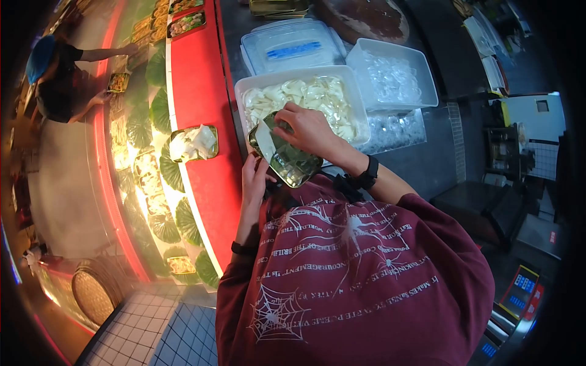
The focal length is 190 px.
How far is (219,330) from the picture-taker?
214 mm

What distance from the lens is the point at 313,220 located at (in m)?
0.310

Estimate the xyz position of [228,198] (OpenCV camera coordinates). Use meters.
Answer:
(-0.189, 0.066, 0.608)

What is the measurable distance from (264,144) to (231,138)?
0.748 feet

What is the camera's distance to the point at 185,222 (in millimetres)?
759

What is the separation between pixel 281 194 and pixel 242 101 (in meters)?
0.293

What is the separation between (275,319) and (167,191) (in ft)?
2.479

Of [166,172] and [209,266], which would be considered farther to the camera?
[209,266]

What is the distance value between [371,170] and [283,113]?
203mm

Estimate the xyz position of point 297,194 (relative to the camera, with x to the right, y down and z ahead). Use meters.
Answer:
(0.031, 0.039, 0.451)

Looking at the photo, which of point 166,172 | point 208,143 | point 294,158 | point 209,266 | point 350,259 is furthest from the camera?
point 209,266

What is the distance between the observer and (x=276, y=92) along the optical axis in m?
0.514

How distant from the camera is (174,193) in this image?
2.395 feet

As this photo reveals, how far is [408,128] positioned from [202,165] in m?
0.809

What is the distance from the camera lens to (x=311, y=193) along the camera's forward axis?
0.444 meters

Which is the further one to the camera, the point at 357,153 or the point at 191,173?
the point at 191,173

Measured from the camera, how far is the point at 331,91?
1.725 feet

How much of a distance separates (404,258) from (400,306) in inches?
3.09

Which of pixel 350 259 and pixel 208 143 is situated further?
pixel 208 143

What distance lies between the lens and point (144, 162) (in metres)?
0.744

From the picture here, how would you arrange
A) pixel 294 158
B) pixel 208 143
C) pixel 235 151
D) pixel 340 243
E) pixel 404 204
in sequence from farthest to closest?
1. pixel 235 151
2. pixel 208 143
3. pixel 294 158
4. pixel 404 204
5. pixel 340 243

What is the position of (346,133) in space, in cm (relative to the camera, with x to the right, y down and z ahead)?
(19.2, -14.2, 55.2)

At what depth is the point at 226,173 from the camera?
1.962ft
